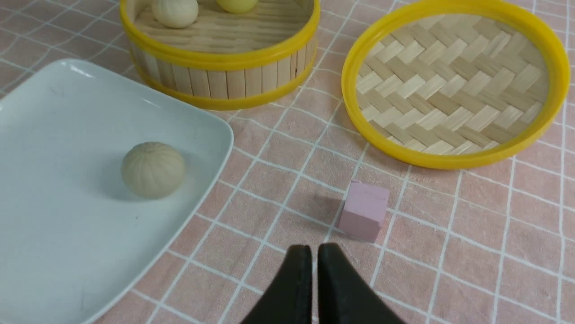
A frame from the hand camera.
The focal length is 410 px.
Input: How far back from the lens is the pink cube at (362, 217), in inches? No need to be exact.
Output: 13in
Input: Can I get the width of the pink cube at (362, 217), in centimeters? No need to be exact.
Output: 3cm
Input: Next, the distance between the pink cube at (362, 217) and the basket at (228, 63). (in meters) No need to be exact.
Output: 0.20m
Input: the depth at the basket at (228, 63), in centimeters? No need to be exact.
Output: 41cm
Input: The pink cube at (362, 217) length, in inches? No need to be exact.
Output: 2in
